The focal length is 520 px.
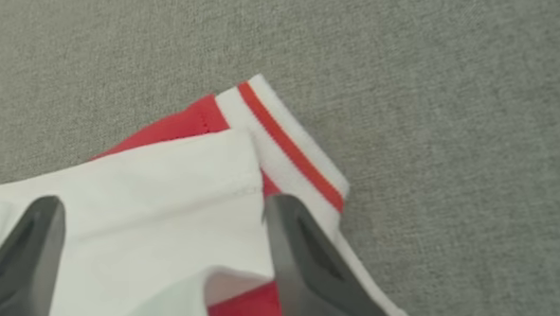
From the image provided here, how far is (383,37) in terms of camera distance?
0.18 metres

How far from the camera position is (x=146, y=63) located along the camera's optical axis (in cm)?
20.5

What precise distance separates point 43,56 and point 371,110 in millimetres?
156

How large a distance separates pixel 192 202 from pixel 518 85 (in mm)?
91

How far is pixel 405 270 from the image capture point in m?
0.14

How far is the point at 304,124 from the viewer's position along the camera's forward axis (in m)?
0.17

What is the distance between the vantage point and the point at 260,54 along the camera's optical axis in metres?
0.19

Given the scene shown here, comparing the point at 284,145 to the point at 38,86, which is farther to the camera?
the point at 38,86

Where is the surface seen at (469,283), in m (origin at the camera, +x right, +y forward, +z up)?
(0.043, 0.136, -0.030)

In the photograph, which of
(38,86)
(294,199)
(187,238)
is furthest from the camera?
(38,86)

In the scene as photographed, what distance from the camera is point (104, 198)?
0.14 meters

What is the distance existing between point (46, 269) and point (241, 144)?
0.215 feet

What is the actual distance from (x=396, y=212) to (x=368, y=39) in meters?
0.06

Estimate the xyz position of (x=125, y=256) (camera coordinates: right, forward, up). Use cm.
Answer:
(-3.9, 13.2, -2.6)

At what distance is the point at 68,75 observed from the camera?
0.22m

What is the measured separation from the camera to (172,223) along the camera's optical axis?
13.4 cm

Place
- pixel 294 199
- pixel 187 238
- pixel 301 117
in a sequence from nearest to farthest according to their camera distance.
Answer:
pixel 294 199, pixel 187 238, pixel 301 117

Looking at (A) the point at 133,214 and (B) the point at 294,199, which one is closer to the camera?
(B) the point at 294,199

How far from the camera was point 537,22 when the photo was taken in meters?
0.16

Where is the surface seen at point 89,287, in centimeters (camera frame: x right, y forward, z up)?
(-4.9, 13.1, -3.4)

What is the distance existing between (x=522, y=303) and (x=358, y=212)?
0.137 ft
